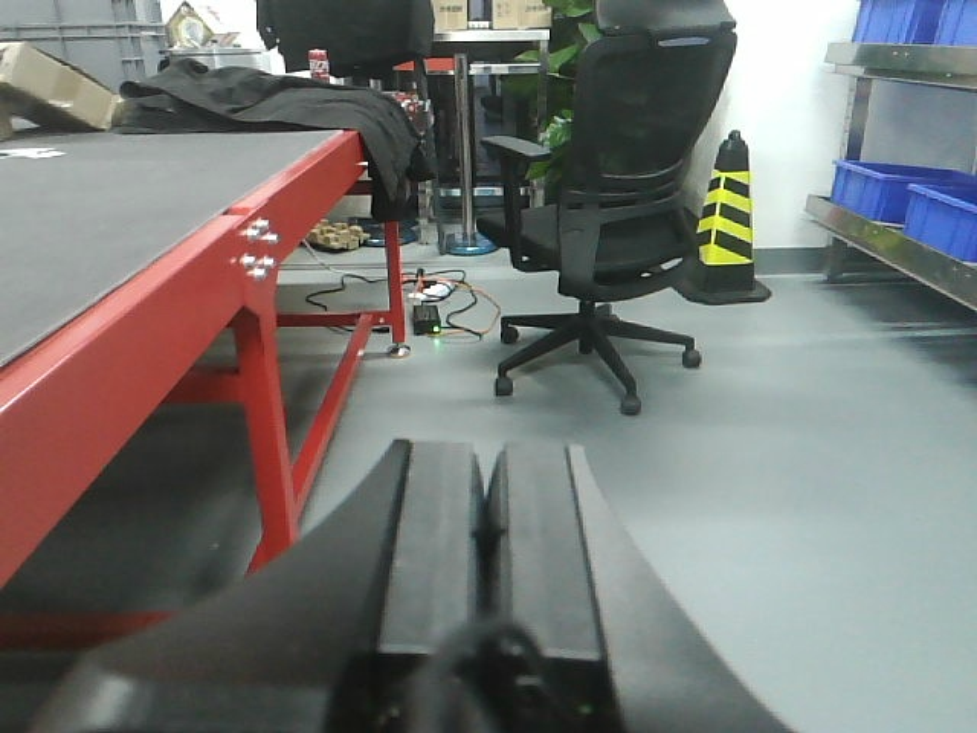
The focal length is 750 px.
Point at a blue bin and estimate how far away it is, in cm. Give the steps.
Pixel: (941, 217)
Edges: (940, 187), (940, 249)
Size in pixels = 249 - 187 = 62 px
Physical size: about 18.3 cm
Depth = focal length * physical size / size in pixels = 750 * 18.3 / 62 = 221.4 cm
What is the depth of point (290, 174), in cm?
111.8
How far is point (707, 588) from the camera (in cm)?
138.8
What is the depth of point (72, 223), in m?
0.848
